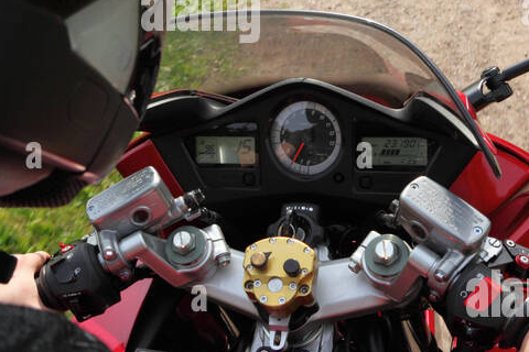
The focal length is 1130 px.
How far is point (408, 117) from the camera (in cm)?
112.6
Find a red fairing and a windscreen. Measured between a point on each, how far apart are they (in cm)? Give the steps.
Red fairing: at (472, 186), depth ≈ 113.9 cm
Windscreen: at (302, 56), depth ≈ 119.2 cm
Offset in the image plane ≈ 21.1 cm
Depth offset = 119.2 − 113.9 = 5.3 cm
Distance = √(offset in the image plane² + depth offset²) = √(21.1² + 5.3²) = 21.8 cm
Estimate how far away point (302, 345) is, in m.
0.984
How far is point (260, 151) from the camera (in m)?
1.157
